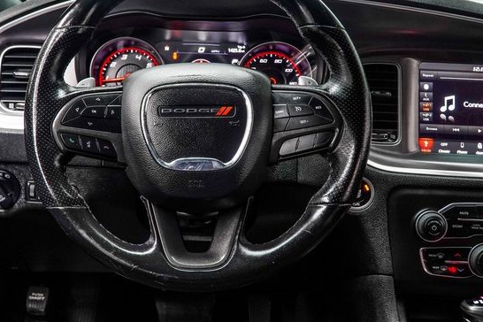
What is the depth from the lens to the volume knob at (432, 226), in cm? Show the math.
Opposite edges: (414, 226), (447, 226)
Actual size parallel to the image plane ~ 4.5 cm
Size in the image = 447 - 414 = 33 px
Focal length ~ 610 px
Distance = focal length * actual size / size in the image = 610 * 4.5 / 33 = 83.2 cm
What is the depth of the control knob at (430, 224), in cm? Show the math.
Opposite edges: (414, 225), (447, 225)
Actual size parallel to the image plane ~ 4.5 cm
Size in the image = 447 - 414 = 33 px
Distance = focal length * actual size / size in the image = 610 * 4.5 / 33 = 83.2 cm
